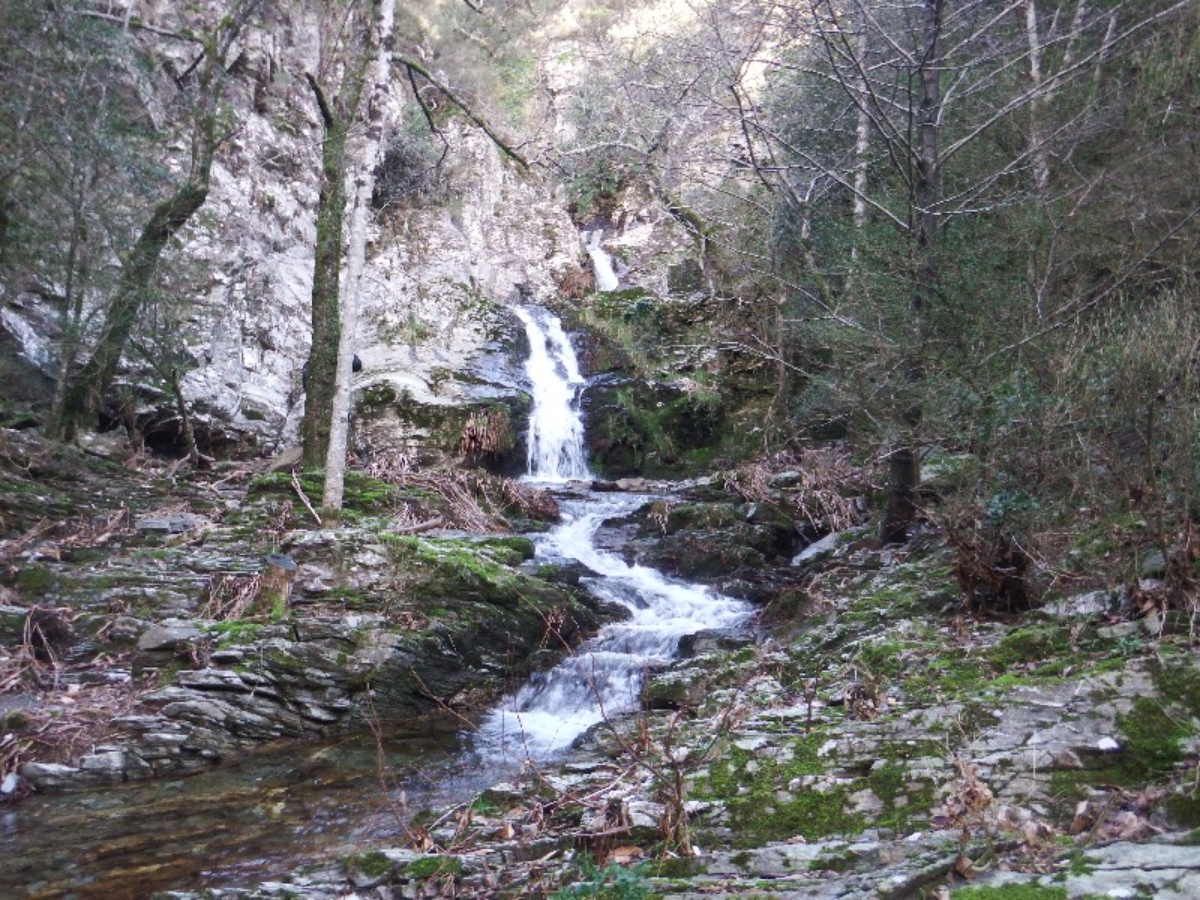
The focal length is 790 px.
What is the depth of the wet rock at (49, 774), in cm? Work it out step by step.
Edge pixels: (19, 772), (79, 776)
True size ≈ 39.0 cm
Apparent size = √((79 − 19)² + (776 − 772)²) = 60 px
Distance from the camera = focal length × true size / apparent size = 790 × 39.0 / 60 = 513.5 cm
